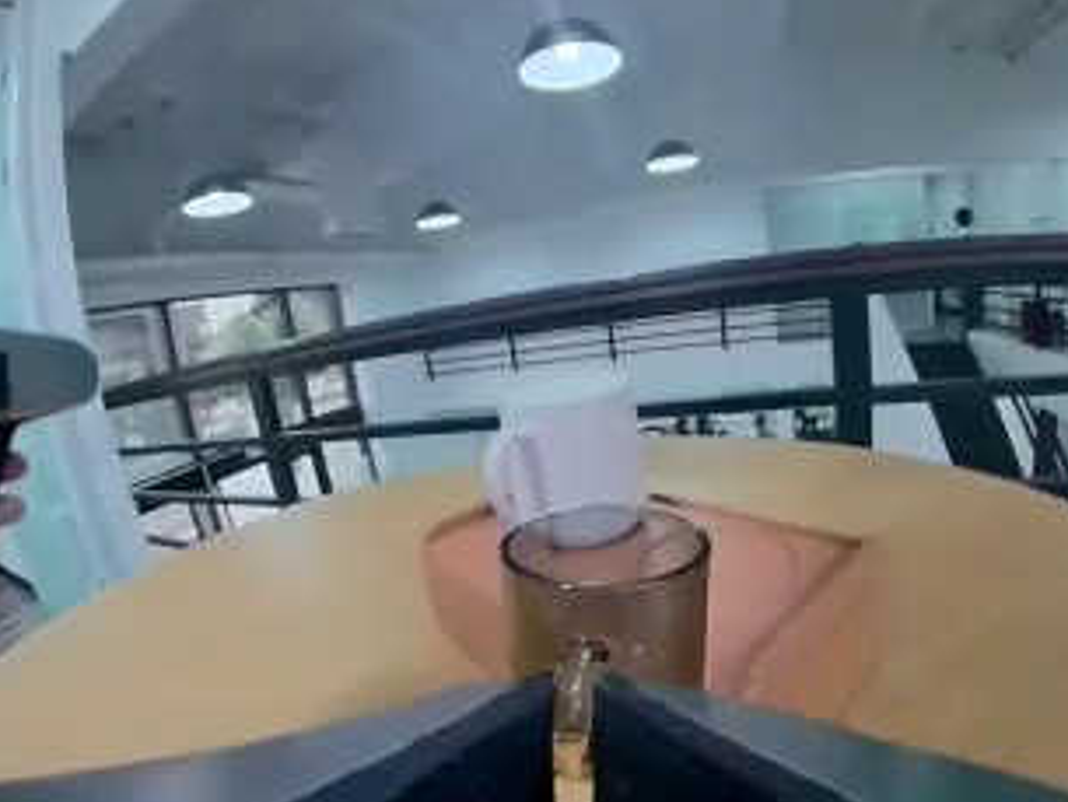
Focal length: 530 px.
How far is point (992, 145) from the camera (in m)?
4.416
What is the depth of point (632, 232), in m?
5.954
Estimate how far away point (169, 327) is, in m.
4.469
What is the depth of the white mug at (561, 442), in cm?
29.4
